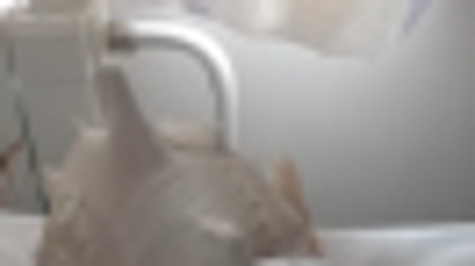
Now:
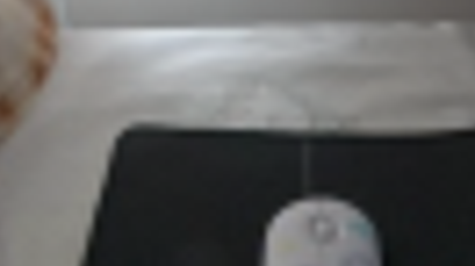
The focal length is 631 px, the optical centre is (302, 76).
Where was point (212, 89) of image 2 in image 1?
out of view
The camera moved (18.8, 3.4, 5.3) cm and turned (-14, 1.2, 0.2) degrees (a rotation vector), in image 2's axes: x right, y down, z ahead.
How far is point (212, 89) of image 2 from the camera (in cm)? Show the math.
Match in image 1: out of view, so can't triangulate
Depth ≈ 42.4 cm
